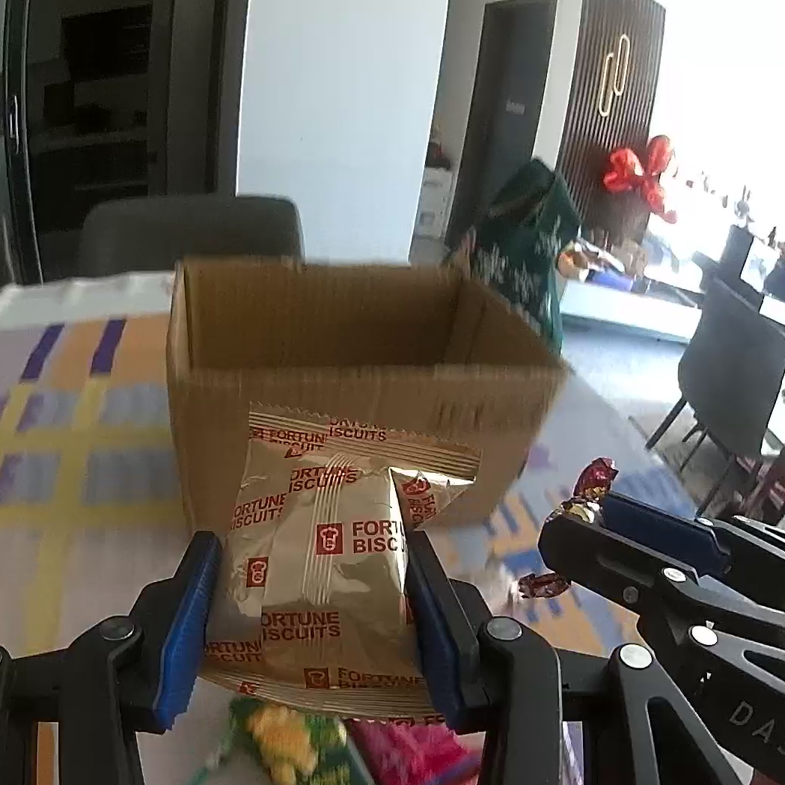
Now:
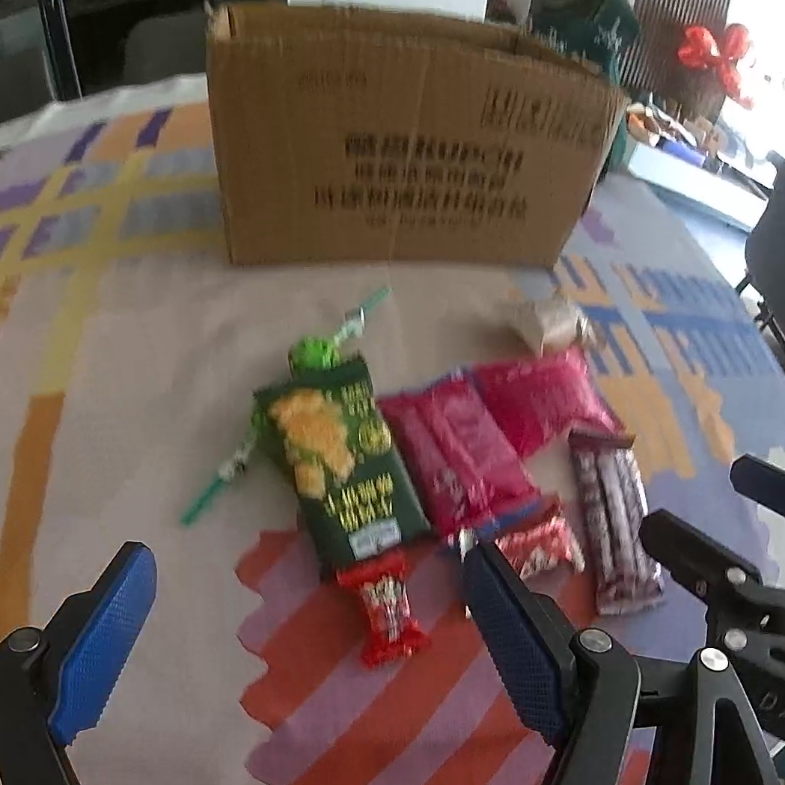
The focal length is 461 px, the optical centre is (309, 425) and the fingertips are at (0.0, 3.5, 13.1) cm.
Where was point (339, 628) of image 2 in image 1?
out of view
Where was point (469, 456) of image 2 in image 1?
[411, 737]
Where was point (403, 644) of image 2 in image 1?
out of view
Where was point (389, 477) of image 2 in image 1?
[346, 765]
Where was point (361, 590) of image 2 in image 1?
out of view
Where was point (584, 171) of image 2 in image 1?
[523, 445]
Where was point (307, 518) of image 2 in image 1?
out of view
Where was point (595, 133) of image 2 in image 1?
[534, 415]
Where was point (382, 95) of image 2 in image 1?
[337, 420]
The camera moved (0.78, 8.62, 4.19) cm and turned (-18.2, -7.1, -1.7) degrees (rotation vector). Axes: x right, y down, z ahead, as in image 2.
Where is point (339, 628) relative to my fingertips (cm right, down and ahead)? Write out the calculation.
In image 1: out of view, so can't triangulate
Estimated depth ~ 17.1 cm
Right of the camera ~ 1.2 cm
Down from the camera ~ 8.1 cm
From the fingertips = (right, down, depth) - fingertips = (1.2, 8.1, 17.1) - (0.0, 3.5, 13.1) = (1.2, 4.6, 4.0) cm
Between the fingers? no
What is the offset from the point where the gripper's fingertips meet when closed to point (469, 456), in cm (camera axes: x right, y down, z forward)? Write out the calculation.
In image 1: (411, 737)
Lens distortion: too large to triangulate
Estimated depth ~ 19.5 cm
Right of the camera ~ 7.1 cm
Down from the camera ~ 1.4 cm
From the fingertips = (right, down, depth) - fingertips = (7.1, 1.4, 19.5) - (0.0, 3.5, 13.1) = (7.1, -2.1, 6.4) cm
Between the fingers? no
